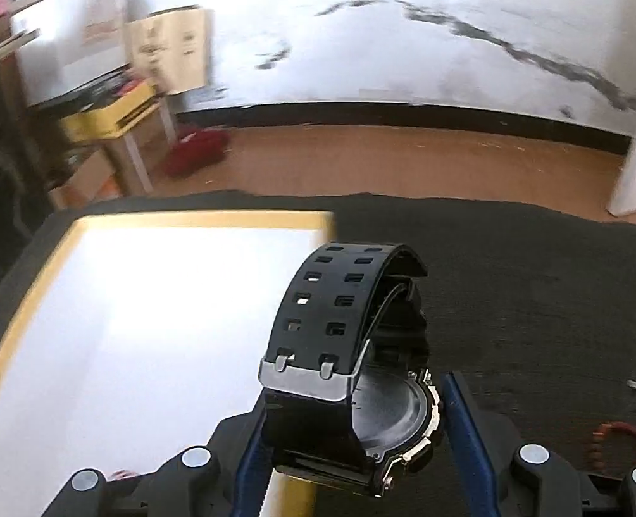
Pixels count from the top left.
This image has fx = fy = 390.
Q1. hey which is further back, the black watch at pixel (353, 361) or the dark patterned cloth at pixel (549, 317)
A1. the dark patterned cloth

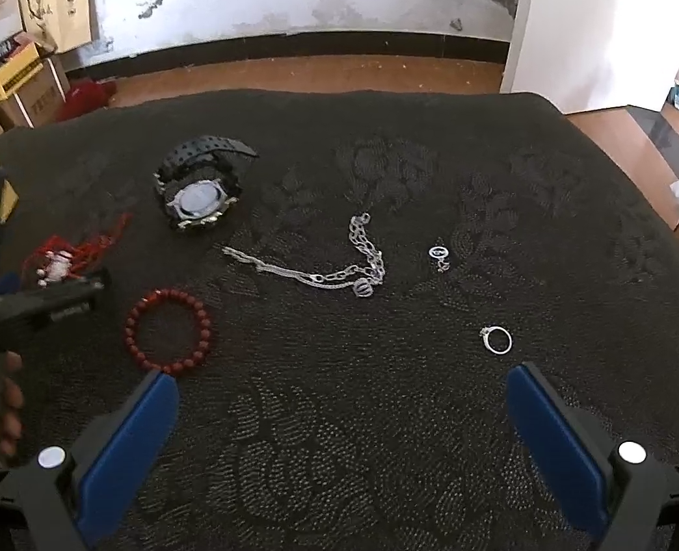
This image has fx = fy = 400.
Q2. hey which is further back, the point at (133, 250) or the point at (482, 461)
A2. the point at (133, 250)

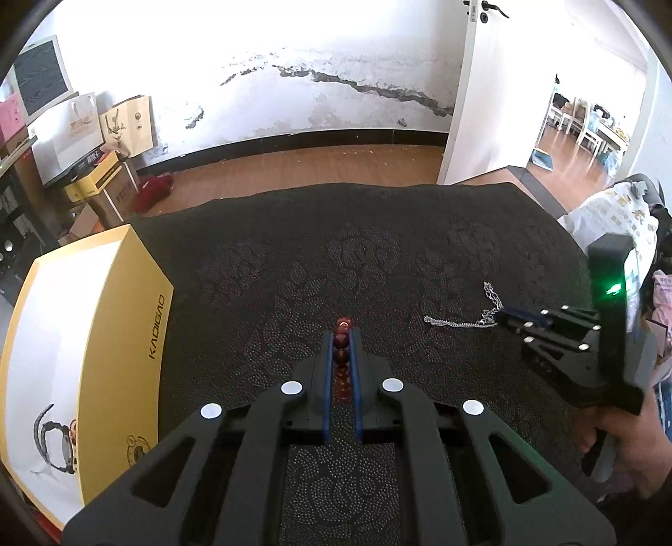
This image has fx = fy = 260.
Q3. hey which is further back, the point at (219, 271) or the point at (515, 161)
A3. the point at (515, 161)

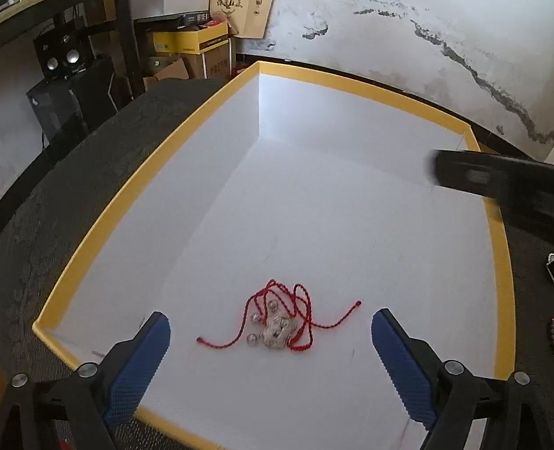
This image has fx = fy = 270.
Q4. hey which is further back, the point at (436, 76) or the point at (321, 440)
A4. the point at (436, 76)

